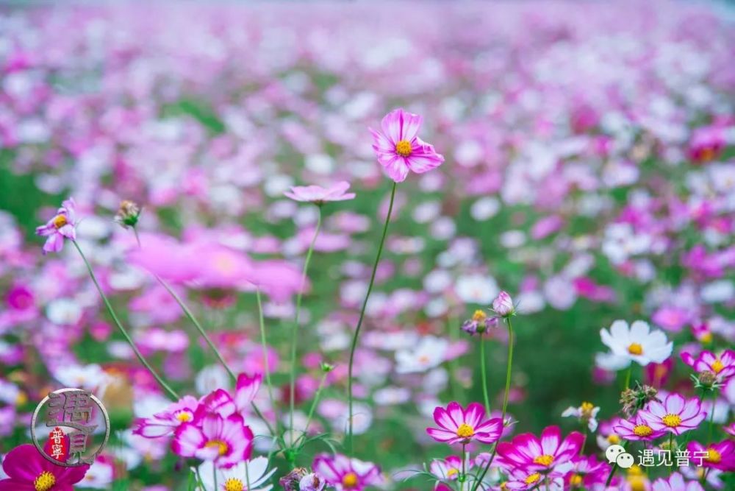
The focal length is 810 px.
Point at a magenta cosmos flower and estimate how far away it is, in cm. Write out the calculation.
Pixel: (539, 450)
Edge pixels: (498, 456), (582, 443)
Size in pixels = √((582 − 498)² + (456 − 443)²) = 85 px
Real size ≈ 7.2 cm
Depth = focal length × real size ÷ size in pixels = 810 × 7.2 ÷ 85 = 68.6 cm
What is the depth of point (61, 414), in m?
0.670
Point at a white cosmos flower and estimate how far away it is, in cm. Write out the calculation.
Pixel: (632, 345)
Edge pixels: (597, 353), (672, 343)
Size in pixels = √((672 − 597)² + (353 − 343)²) = 76 px
Real size ≈ 7.4 cm
Depth = focal length × real size ÷ size in pixels = 810 × 7.4 ÷ 76 = 78.9 cm
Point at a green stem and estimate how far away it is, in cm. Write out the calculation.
Pixel: (360, 321)
Edge pixels: (349, 453), (393, 184)
Size in pixels = √((393 − 349)² + (453 − 184)²) = 273 px
Real size ≈ 23.2 cm
Depth = focal length × real size ÷ size in pixels = 810 × 23.2 ÷ 273 = 68.8 cm
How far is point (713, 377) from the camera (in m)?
0.705
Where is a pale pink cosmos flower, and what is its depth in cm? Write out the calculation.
Pixel: (214, 439)
Edge pixels: (173, 439), (252, 440)
Size in pixels = √((252 − 173)² + (440 − 439)²) = 79 px
Real size ≈ 6.3 cm
Depth = focal length × real size ÷ size in pixels = 810 × 6.3 ÷ 79 = 64.6 cm
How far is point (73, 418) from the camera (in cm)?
67.8
